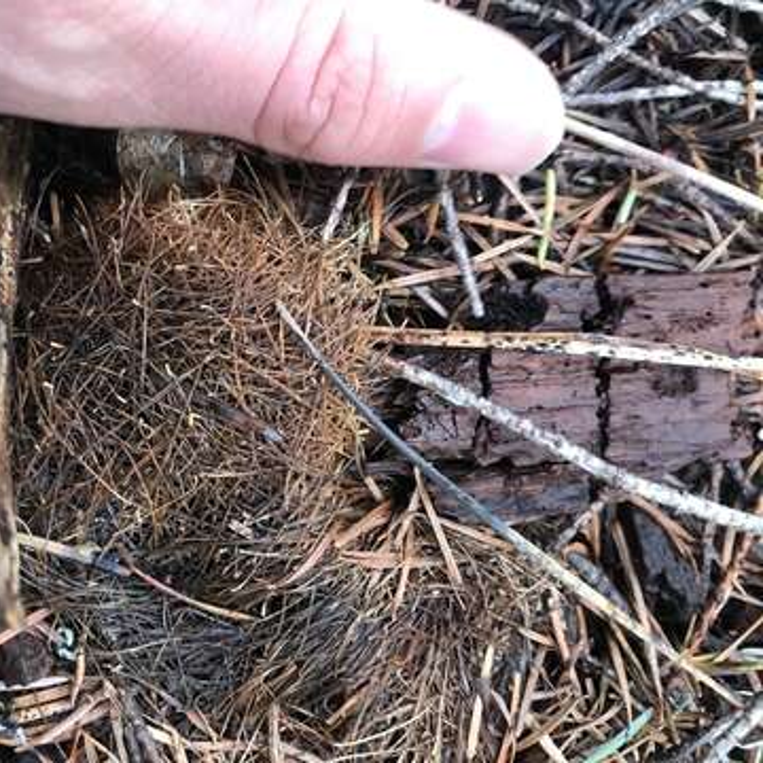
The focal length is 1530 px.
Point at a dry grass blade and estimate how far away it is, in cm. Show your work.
Position in the image: (503, 526)
Edges: (278, 306), (736, 704)
Apparent size = √((736 − 278)² + (704 − 306)²) = 607 px
True size ≈ 7.7 cm
Depth = focal length × true size / apparent size = 1530 × 7.7 / 607 = 19.4 cm
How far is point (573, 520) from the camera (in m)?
0.198
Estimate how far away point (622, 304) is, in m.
0.194
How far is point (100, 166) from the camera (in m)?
0.189
